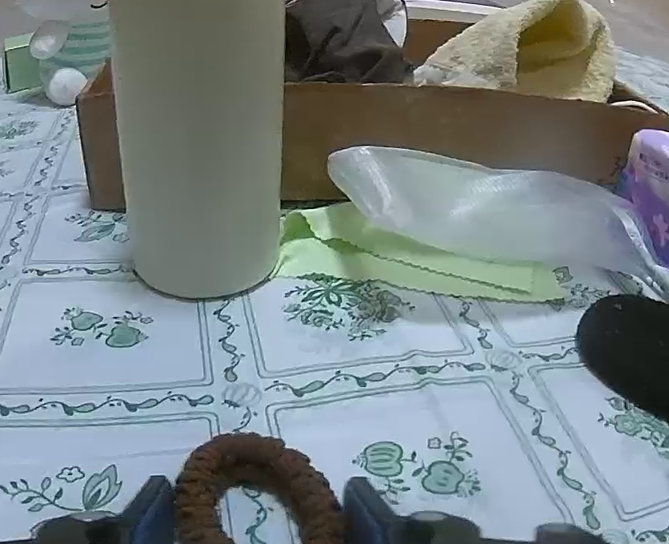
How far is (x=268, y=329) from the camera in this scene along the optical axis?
0.749ft

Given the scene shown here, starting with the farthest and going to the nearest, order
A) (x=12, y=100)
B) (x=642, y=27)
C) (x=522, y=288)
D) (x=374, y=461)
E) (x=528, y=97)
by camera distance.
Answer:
(x=642, y=27), (x=12, y=100), (x=528, y=97), (x=522, y=288), (x=374, y=461)

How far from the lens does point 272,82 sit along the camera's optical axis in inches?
8.47

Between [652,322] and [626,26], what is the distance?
1.104m

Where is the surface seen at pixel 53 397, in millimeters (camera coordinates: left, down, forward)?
(95, 41, 184)

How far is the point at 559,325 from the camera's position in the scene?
0.785 ft

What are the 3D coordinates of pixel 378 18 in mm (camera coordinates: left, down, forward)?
(-27, -142, 311)

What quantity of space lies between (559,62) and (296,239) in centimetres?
22.1

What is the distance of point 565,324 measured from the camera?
9.43 inches

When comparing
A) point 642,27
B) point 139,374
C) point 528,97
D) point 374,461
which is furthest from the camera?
point 642,27

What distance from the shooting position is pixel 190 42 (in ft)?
0.619

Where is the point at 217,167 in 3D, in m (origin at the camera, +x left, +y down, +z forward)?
(0.043, -0.039, 0.217)

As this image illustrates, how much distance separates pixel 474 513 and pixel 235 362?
9.9 cm

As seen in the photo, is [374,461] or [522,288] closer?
[374,461]

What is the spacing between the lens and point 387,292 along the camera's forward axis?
0.827ft

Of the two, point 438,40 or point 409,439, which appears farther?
point 438,40

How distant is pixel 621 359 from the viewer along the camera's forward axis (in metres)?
0.210

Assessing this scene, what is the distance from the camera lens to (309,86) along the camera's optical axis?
27.1cm

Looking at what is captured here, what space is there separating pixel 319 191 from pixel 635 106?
19.7cm

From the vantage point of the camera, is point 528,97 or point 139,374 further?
point 528,97

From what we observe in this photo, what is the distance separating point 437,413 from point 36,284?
0.576 feet

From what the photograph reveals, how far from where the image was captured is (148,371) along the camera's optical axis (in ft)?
0.660

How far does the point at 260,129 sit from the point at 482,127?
13.2 cm
